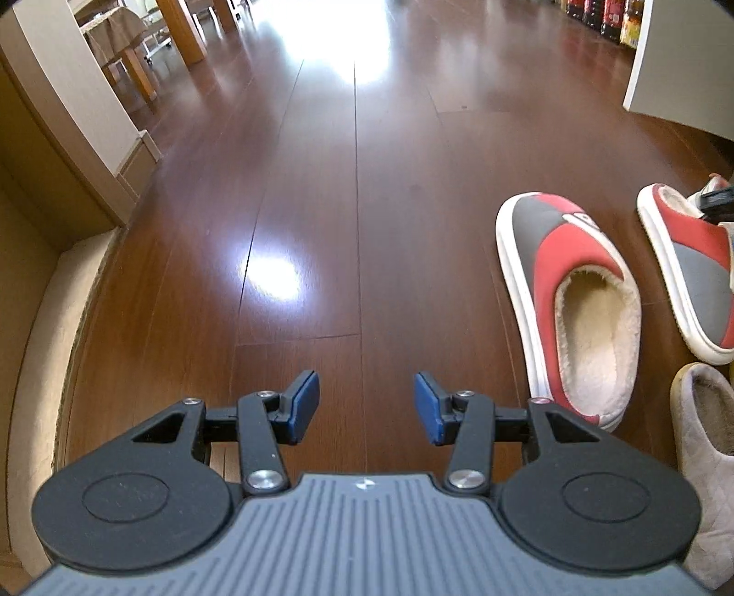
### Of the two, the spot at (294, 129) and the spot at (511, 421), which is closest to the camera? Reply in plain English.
That's the spot at (511, 421).

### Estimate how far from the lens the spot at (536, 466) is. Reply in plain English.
The depth is 6.2 centimeters.

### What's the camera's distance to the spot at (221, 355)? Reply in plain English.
I'd say 35.7 centimeters.

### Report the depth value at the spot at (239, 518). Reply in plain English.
Estimated at 4.9 centimeters.

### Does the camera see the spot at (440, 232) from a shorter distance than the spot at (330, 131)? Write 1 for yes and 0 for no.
1

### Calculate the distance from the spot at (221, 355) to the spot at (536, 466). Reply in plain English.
They're about 35.9 centimeters apart.

